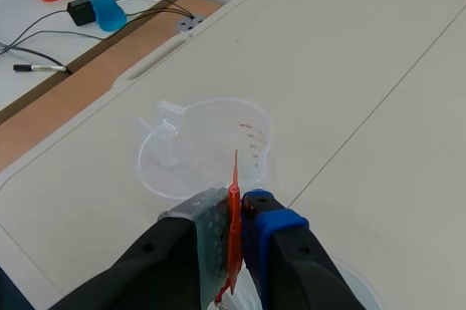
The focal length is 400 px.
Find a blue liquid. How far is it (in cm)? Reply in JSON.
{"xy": [110, 16], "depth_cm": 93.9}
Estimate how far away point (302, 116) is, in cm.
38.9
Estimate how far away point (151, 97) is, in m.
0.44
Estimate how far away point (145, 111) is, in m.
0.42
